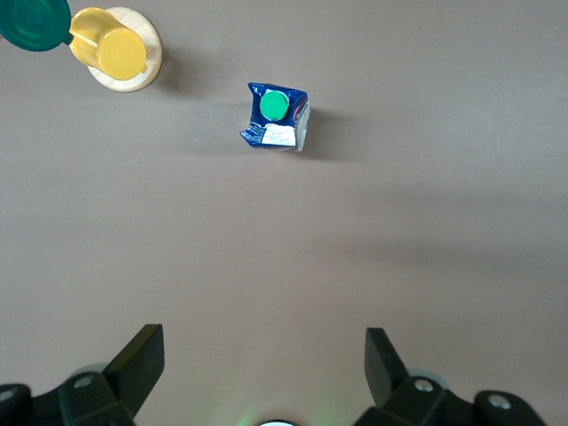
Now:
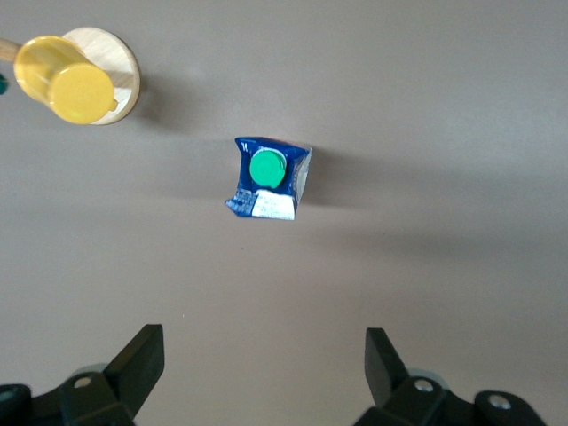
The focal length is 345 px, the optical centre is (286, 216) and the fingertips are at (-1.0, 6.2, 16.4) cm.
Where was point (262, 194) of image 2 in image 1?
[269, 127]
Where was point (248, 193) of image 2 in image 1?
[259, 127]
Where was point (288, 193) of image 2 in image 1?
[291, 125]
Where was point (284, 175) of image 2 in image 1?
[287, 109]
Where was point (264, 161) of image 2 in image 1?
[271, 98]
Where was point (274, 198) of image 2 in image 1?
[279, 129]
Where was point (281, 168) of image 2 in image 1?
[285, 103]
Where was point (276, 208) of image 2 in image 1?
[281, 136]
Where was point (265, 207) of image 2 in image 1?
[272, 136]
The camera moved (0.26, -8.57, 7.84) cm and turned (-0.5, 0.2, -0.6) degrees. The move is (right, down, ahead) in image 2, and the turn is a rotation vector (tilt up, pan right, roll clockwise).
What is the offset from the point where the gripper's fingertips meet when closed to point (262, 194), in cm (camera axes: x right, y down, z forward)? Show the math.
In image 1: (269, 127)
Lens distortion: small
With the camera's turn undone = (269, 127) rotated by (0.5, -0.2, 0.6) degrees = (269, 124)
Shift in y = 124 − 194 = -70 px
Pixels from centre = 124 − 216 = -92 px
Depth = (focal length × move down − pixels from centre × move ahead) / shift = (345 × (-8.57) − (-92) × 7.84) / (-70) = (-2956.65 − (-721.28)) / (-70) = -2235.37 / (-70) = 31.9 cm
Right of the camera = (x − centre x) × depth / focal length = (262 − 286) × 31.9 / 345 = -2.2 cm
Down from the camera = (y − centre y) × depth / focal length = (194 − 216) × 31.9 / 345 = -2.0 cm
From the fingertips = (right, down, depth) − fingertips = (-2.2, -2.0, 31.9) − (-1.0, 6.2, 16.4) = (-1.2, -8.2, 15.5) cm
If I closed now, would that point be between the fingertips? no
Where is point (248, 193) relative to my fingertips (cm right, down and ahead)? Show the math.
In image 1: (259, 127)
Lens distortion: small
With the camera's turn undone = (259, 127) rotated by (0.5, -0.2, 0.6) degrees = (259, 123)
Shift in y = 123 − 193 = -70 px
Pixels from centre = 123 − 216 = -93 px
Depth = (focal length × move down − pixels from centre × move ahead) / shift = (345 × (-8.57) − (-93) × 7.84) / (-70) = (-2956.65 − (-729.12)) / (-70) = -2227.53 / (-70) = 31.8 cm
Right of the camera = (x − centre x) × depth / focal length = (248 − 286) × 31.8 / 345 = -3.5 cm
Down from the camera = (y − centre y) × depth / focal length = (193 − 216) × 31.8 / 345 = -2.1 cm
From the fingertips = (right, down, depth) − fingertips = (-3.5, -2.1, 31.8) − (-1.0, 6.2, 16.4) = (-2.5, -8.3, 15.4) cm
If I closed now, would that point be between the fingertips? no
